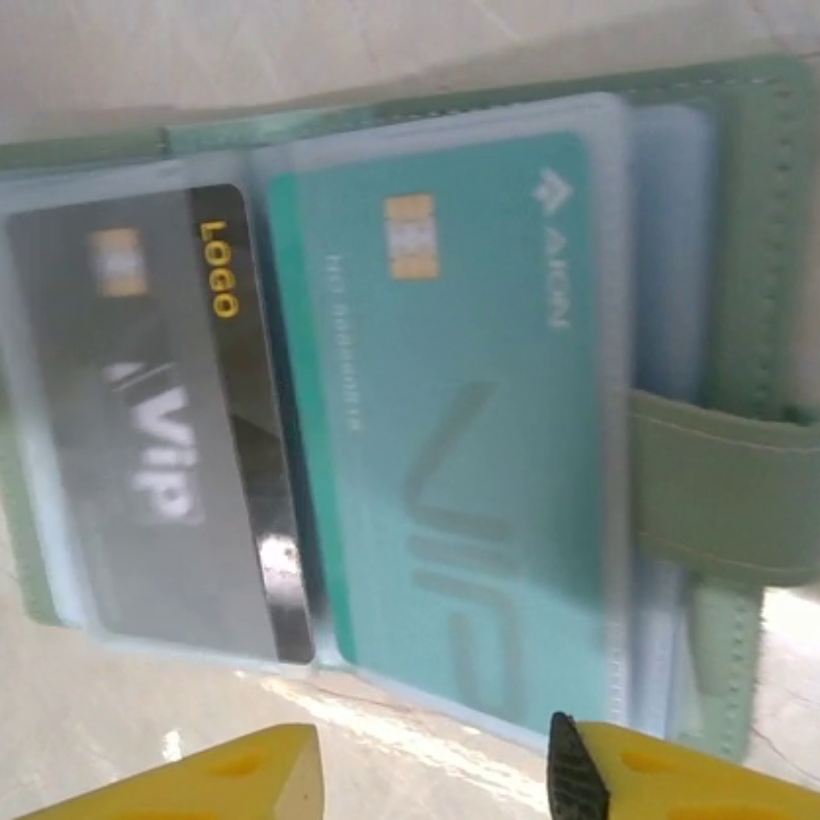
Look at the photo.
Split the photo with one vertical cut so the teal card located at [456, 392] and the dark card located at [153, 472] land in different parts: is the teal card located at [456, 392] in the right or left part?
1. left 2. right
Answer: 2
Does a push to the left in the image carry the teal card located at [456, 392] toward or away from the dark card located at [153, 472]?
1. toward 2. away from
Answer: 1
